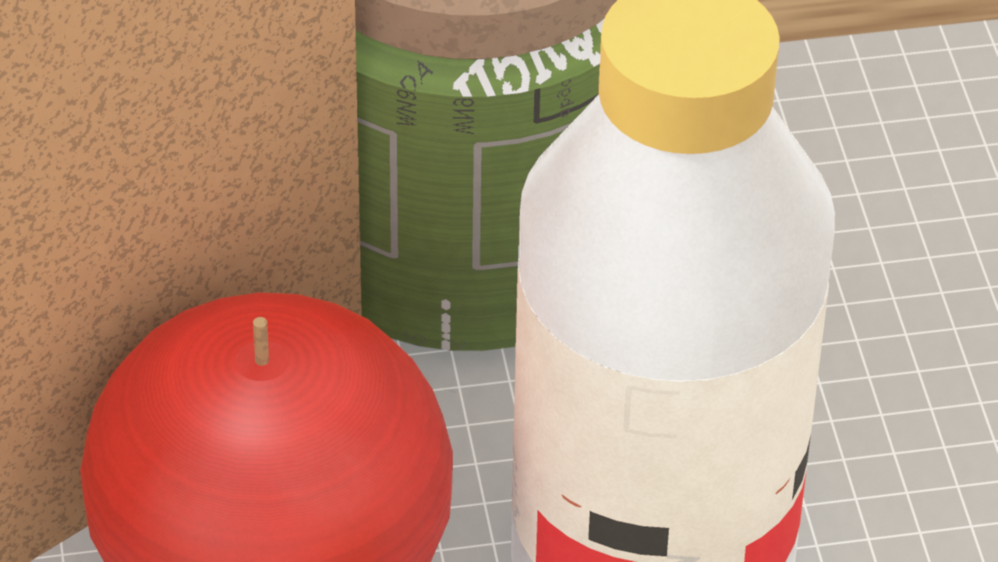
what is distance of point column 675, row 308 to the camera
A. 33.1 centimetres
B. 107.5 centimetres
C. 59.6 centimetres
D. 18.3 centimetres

C

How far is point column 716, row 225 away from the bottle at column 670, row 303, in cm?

1.6 centimetres

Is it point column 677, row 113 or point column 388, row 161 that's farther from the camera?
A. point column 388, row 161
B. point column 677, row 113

A

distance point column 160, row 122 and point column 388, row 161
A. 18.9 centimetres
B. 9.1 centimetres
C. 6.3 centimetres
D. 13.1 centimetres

C

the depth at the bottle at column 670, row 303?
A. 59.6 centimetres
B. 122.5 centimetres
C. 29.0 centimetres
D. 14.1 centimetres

A

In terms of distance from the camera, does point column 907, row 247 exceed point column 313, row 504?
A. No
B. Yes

B

